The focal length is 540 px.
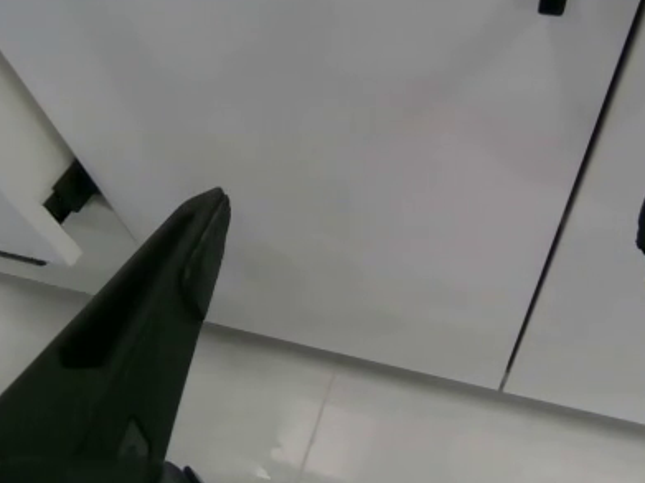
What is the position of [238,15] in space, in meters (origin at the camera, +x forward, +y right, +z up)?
(0.293, -0.044, 0.121)

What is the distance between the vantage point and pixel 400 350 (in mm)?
568

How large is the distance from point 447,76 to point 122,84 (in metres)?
0.230

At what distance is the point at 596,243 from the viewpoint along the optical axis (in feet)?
1.077

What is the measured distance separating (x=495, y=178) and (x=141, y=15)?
0.748ft

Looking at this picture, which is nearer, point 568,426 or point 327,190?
point 327,190

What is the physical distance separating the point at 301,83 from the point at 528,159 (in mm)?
139

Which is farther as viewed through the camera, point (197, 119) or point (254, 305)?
point (254, 305)

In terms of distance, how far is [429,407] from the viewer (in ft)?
2.119

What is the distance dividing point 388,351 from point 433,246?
21.9 cm

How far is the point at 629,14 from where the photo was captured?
0.686ft

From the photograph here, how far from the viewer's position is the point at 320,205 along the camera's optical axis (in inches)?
16.05

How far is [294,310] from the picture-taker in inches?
23.23

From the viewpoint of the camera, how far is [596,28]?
22.0 cm

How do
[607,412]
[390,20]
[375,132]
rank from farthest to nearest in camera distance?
[607,412] → [375,132] → [390,20]

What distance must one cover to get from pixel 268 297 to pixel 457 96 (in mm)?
362

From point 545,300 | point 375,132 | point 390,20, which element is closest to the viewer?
point 390,20

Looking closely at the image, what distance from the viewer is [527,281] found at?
388 mm

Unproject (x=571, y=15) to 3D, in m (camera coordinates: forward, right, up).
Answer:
(0.220, 0.109, 0.100)

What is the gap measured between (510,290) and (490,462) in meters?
0.292

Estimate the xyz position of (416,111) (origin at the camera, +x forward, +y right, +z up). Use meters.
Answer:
(0.298, 0.053, 0.074)

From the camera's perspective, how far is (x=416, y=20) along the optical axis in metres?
0.252

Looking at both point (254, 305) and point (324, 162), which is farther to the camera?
point (254, 305)
